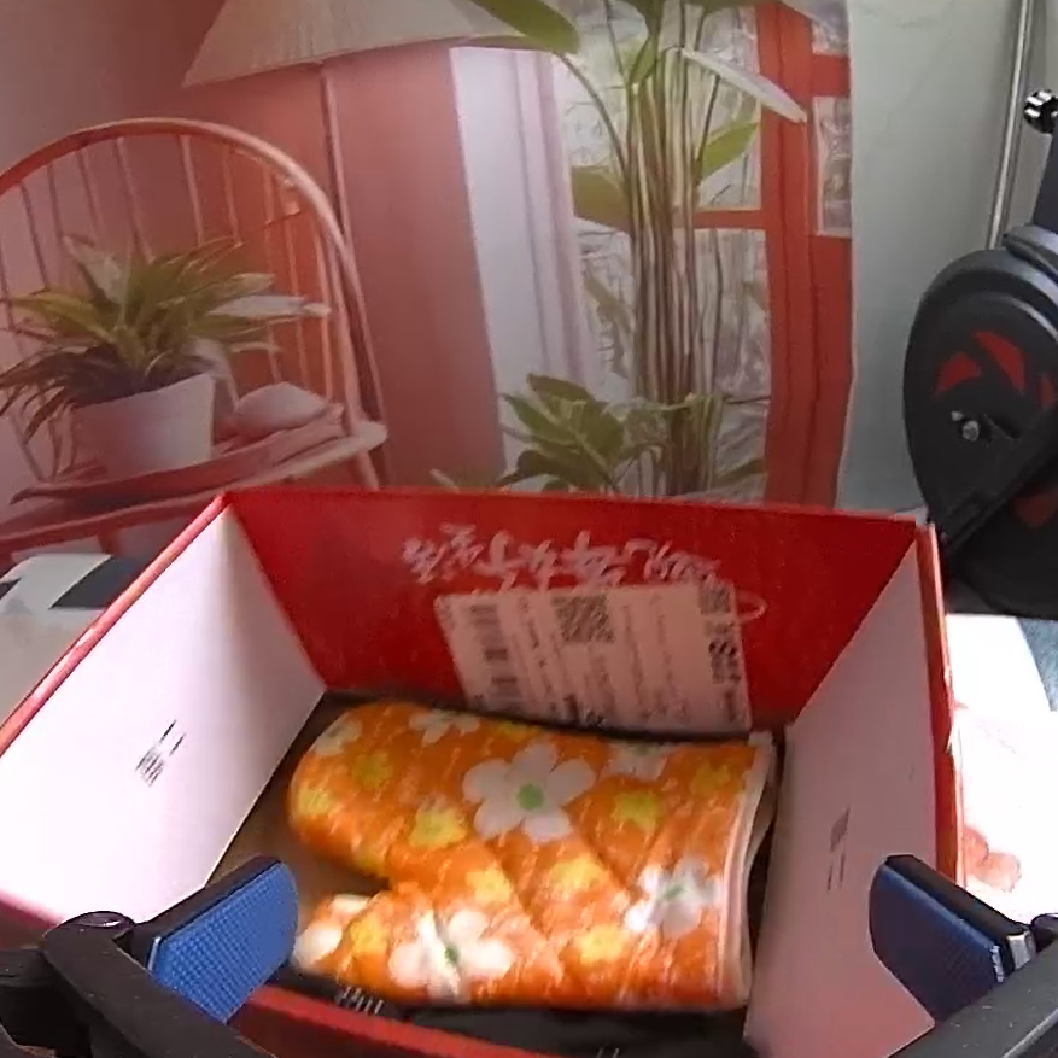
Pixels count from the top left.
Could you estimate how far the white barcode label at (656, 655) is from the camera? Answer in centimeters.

38.0 centimeters

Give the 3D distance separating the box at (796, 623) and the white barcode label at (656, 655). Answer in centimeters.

6.1 centimeters

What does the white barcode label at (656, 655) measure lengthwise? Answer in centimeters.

13.1 centimeters

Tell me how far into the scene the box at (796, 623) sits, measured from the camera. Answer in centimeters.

35.5 centimeters

